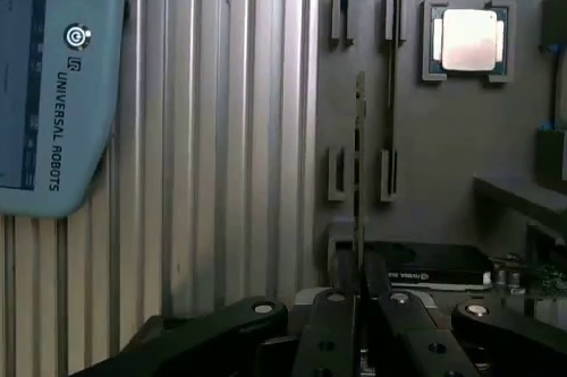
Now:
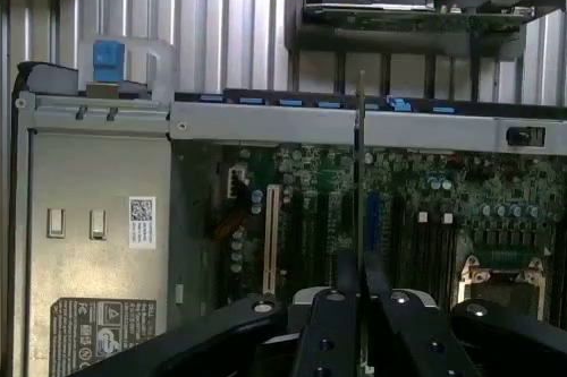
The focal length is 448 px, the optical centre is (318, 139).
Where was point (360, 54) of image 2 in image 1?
hidden
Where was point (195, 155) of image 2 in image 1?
out of view
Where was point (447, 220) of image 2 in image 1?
out of view
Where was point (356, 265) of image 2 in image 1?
on the gripper
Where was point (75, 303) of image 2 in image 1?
out of view
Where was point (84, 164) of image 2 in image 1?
out of view
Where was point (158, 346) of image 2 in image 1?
on the gripper
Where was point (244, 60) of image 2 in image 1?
[268, 282]
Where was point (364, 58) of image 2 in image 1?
hidden
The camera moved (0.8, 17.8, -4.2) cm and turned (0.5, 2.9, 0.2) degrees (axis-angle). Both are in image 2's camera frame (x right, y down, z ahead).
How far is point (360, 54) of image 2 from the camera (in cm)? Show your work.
Same point in image 1: hidden, so can't triangulate
Depth by eye ≈ 38.2 cm
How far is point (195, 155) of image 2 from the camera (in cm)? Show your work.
Same point in image 1: out of view, so can't triangulate
Depth by eye ≈ 26.5 cm
